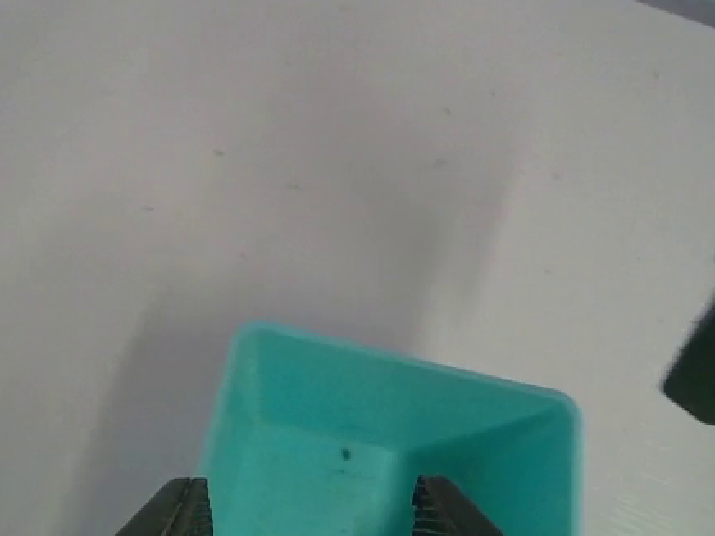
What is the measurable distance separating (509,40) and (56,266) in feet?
0.946

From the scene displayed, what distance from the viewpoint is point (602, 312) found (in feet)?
1.008

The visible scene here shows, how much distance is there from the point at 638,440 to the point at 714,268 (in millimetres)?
111

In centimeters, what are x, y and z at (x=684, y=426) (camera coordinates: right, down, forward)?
(14.0, 6.8, 28.4)

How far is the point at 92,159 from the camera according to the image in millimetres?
296

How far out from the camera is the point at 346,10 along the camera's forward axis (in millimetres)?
383

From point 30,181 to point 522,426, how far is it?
9.20 inches

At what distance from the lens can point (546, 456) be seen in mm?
202

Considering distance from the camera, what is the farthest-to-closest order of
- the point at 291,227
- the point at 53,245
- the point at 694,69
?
the point at 694,69 > the point at 291,227 > the point at 53,245

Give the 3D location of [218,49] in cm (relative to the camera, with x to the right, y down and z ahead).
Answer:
(-7.6, -11.9, 34.8)

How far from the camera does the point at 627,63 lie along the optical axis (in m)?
0.405

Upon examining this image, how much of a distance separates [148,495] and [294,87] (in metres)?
0.218

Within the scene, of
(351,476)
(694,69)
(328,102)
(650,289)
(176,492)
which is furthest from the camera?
(694,69)

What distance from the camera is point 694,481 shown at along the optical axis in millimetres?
272

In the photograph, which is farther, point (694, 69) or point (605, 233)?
point (694, 69)

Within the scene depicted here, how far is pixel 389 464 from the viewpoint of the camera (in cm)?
24.8

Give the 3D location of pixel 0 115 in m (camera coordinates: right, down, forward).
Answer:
(-0.172, -0.074, 0.298)

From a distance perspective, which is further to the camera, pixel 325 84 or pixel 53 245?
pixel 325 84

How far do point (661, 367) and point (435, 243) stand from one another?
115mm

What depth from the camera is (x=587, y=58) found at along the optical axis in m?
0.401

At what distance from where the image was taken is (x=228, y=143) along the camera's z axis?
317 mm

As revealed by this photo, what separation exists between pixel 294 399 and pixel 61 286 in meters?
0.114

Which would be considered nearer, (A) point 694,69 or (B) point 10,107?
(B) point 10,107
